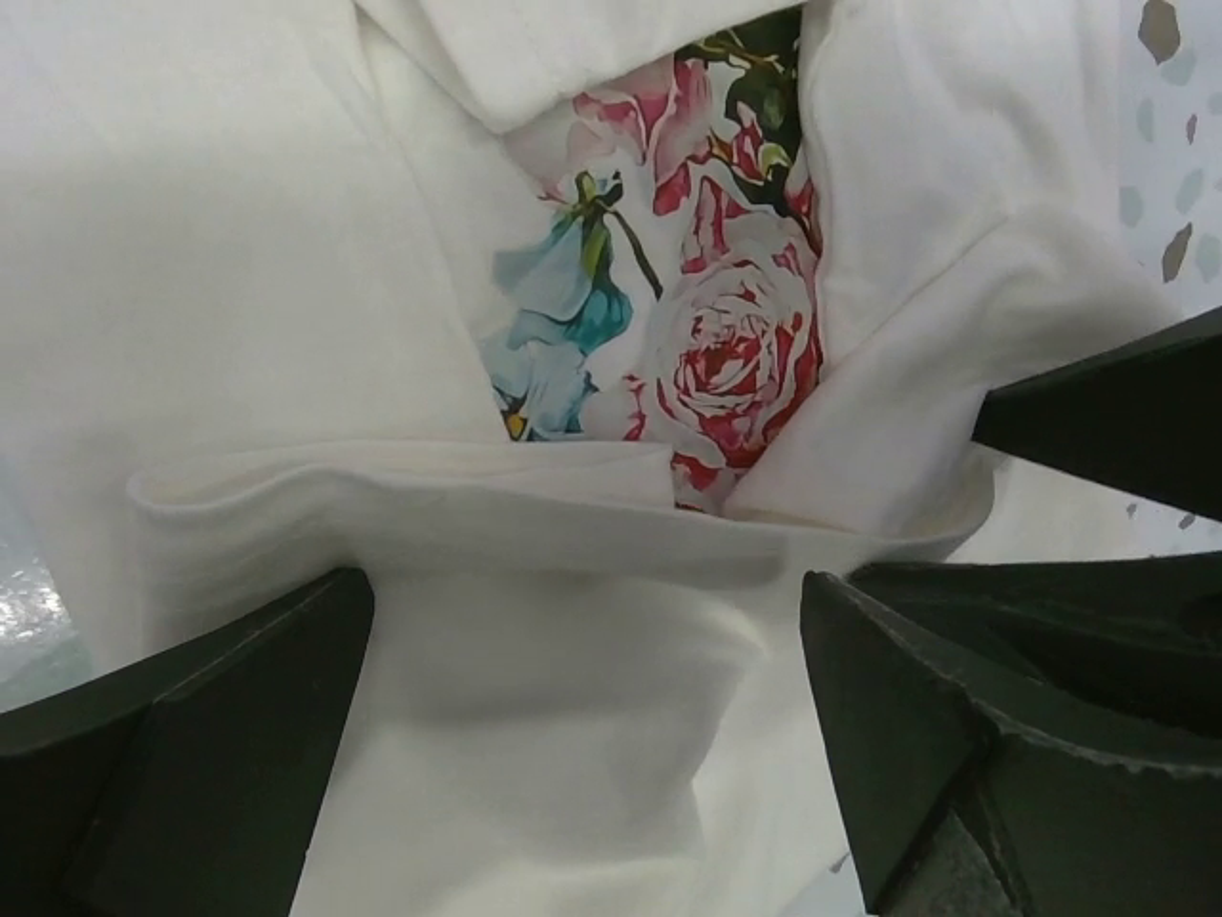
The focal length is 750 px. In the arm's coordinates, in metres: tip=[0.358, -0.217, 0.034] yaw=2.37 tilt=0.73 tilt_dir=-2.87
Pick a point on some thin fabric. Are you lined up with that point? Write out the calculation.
Thin fabric: at (434, 295)
Spot straight below the gripper: (570, 576)
Error right in the picture ≈ -0.023 m
Error up in the picture ≈ 0.056 m
Picture right, in the arm's axes = (cos(yaw), sin(yaw)) = (cos(2.37), sin(2.37)) = (-0.717, 0.697)
Picture up, in the arm's axes = (-sin(yaw), cos(yaw)) = (-0.697, -0.717)
Move = error right × picture right + error up × picture up = -0.023 × (-0.717, 0.697) + 0.056 × (-0.697, -0.717) = (-0.023, -0.056) m
Goal = tip + move = (0.358, -0.217) + (-0.023, -0.056) = (0.335, -0.273) m
Distance to move = √((-0.023)² + (-0.056)²) = 0.061 m
Lined up (within 0.02 m)? 0.061 ≥ 0.02, so no
